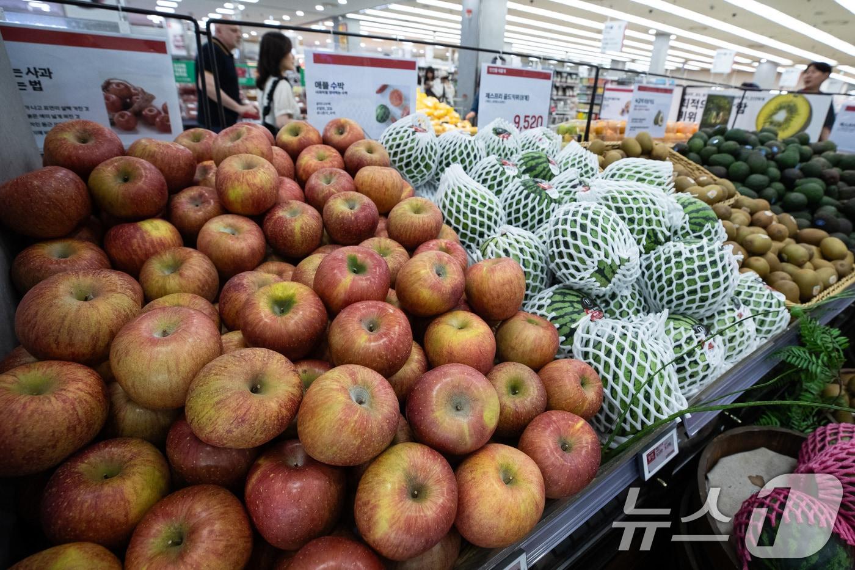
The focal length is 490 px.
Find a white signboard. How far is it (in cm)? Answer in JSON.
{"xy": [359, 89], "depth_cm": 144.6}
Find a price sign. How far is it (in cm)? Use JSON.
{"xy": [515, 95], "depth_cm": 172.4}
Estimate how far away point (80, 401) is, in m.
0.61
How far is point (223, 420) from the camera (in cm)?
59.9
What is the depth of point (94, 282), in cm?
69.6
